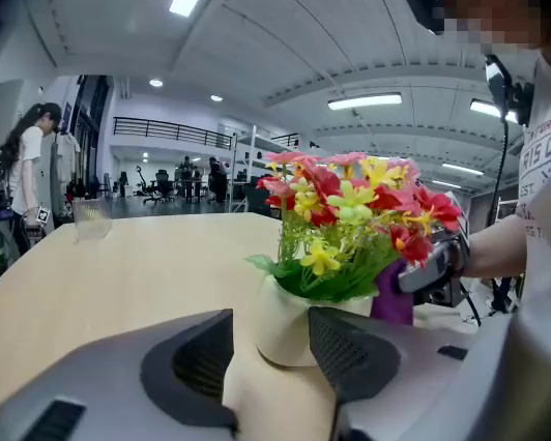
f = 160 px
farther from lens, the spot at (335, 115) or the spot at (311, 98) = spot at (335, 115)
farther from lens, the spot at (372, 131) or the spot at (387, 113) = spot at (372, 131)
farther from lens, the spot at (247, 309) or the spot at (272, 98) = spot at (272, 98)
